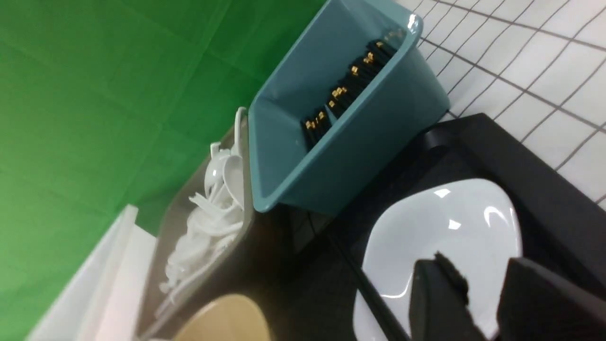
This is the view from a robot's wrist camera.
How much distance lies between pixel 163,73 and the dish at 450,222, point to point? Report lengths in millimetres. Answer: 484 mm.
the depth at the dish at 450,222? Report lengths in millimetres. Answer: 304 mm.
Say the depth of pixel 277,326. Report lengths in millimetres. Answer: 436 mm.
